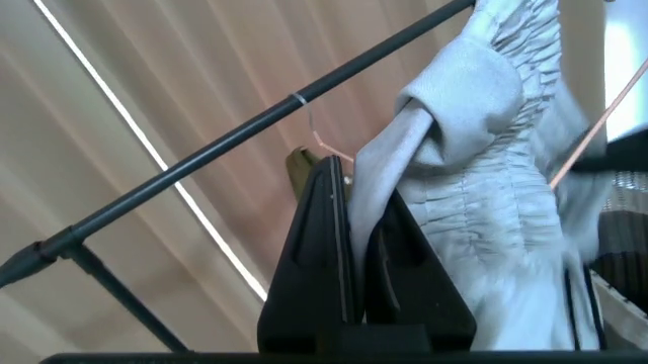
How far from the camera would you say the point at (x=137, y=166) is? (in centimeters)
59 cm
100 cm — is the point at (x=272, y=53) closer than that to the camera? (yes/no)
yes
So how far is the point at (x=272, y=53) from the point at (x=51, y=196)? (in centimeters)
45 cm
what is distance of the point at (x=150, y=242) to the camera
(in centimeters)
64 cm
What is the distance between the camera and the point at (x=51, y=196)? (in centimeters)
55 cm
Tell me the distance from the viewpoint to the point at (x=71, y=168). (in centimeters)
55 cm
